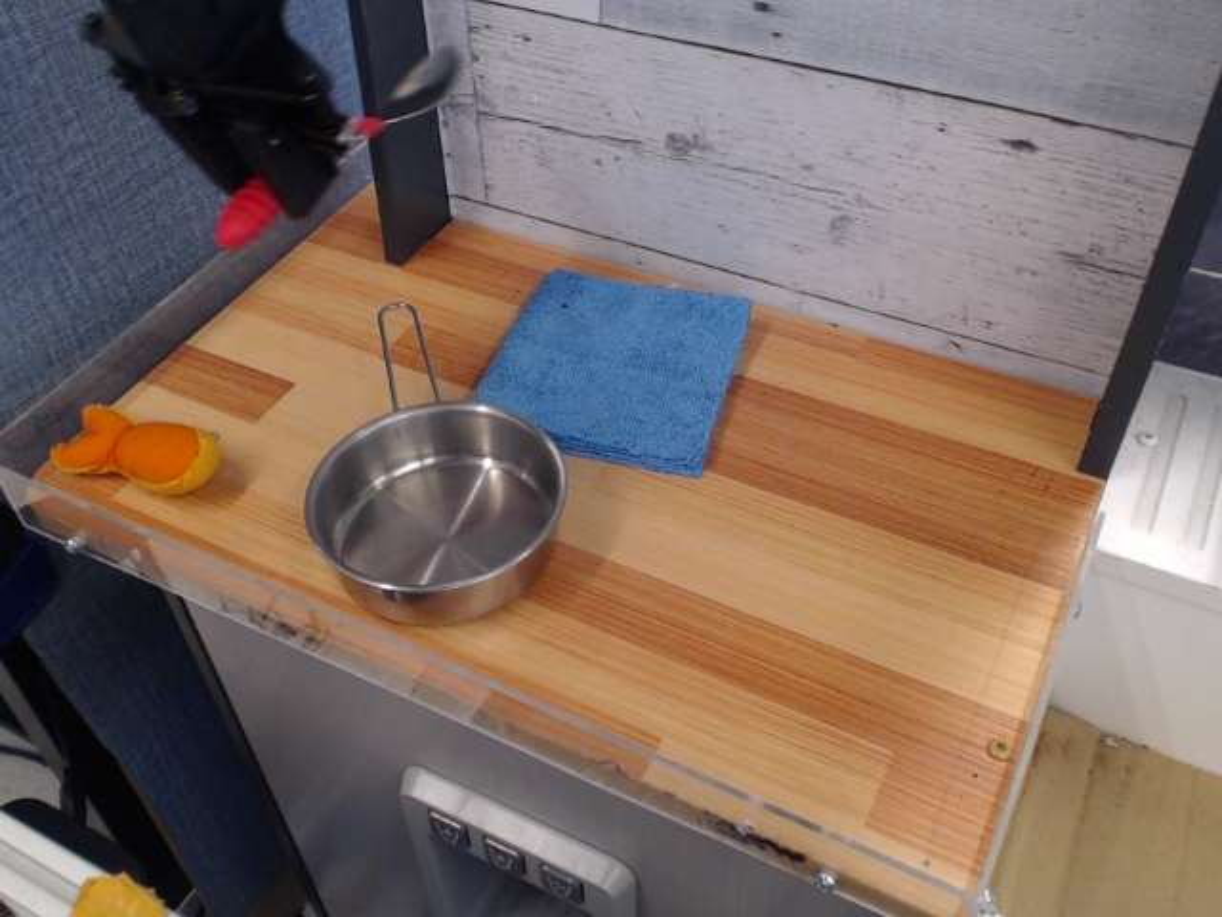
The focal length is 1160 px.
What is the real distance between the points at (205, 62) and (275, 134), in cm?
3.0
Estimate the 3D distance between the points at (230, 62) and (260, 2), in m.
0.022
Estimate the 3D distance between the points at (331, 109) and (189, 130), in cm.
6.6
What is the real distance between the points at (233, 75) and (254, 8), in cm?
2.3
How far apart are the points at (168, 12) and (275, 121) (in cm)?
4.6
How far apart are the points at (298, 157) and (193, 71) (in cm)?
4.3
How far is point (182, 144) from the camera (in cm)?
40.3
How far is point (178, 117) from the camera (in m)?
0.390
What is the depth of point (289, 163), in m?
0.385
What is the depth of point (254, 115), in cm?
37.3
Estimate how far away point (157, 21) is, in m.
0.340
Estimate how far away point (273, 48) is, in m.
0.364
